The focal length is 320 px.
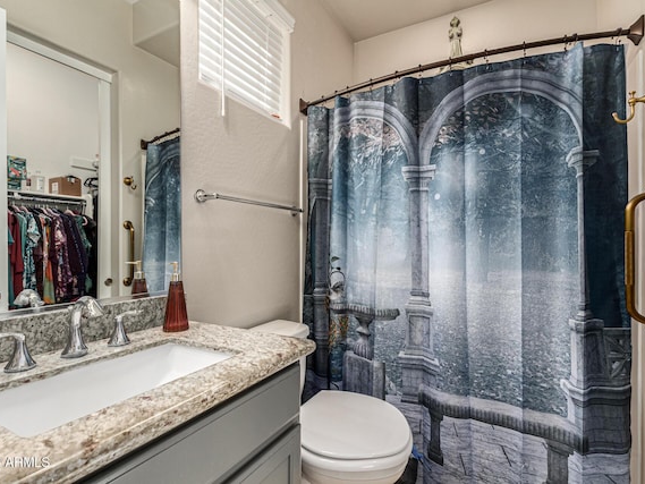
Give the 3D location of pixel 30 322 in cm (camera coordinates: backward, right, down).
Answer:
(-81, -73, 20)

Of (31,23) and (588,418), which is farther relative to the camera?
(588,418)

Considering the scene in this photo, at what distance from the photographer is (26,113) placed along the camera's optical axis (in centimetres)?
82

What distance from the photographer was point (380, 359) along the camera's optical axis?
1600 mm

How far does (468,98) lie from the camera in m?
1.40

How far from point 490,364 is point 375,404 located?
0.54m

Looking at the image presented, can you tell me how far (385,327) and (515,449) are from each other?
28.6 inches

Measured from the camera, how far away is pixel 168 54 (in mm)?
1154

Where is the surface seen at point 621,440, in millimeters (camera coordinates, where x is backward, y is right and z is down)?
(-1150, 1125, 745)

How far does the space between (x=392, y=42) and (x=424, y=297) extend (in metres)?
1.89

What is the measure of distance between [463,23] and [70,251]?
8.13ft

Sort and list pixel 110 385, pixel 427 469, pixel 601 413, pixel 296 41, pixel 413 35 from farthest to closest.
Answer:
pixel 413 35
pixel 296 41
pixel 427 469
pixel 601 413
pixel 110 385

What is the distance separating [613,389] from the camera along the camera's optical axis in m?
1.16

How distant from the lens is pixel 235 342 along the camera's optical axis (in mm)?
910

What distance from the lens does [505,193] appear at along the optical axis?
1335 millimetres

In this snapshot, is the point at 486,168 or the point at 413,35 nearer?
the point at 486,168

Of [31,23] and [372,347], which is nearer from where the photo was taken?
[31,23]

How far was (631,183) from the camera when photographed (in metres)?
1.26

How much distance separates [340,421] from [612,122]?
1.58 m

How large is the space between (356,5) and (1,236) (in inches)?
86.3

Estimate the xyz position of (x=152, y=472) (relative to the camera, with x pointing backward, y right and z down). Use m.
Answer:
(-0.54, -0.28, 0.38)

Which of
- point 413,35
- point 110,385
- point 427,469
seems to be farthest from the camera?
point 413,35

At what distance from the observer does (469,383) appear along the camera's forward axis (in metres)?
1.41
